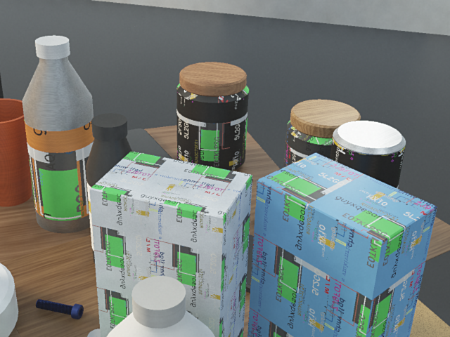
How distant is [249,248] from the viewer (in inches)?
25.30

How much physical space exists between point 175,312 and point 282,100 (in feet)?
8.582

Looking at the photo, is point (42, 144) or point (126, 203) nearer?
point (126, 203)

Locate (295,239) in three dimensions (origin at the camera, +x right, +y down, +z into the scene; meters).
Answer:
(0.045, 0.046, 0.429)

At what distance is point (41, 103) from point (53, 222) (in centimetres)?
12.7

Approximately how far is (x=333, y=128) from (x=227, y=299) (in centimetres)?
29.7

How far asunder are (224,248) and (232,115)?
13.96 inches

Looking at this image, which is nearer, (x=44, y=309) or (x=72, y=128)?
(x=44, y=309)

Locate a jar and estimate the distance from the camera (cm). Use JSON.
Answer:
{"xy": [212, 115], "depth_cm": 74.3}

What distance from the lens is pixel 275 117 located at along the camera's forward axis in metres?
2.775

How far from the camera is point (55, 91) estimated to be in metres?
0.608

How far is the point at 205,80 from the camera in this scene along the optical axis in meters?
0.741

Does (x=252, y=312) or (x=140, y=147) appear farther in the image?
(x=140, y=147)

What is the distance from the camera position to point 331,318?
0.427m

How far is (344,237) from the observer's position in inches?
15.63

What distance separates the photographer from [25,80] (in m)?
3.060

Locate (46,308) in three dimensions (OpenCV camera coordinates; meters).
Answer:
(-0.150, 0.118, 0.560)

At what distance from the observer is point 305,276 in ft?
1.421
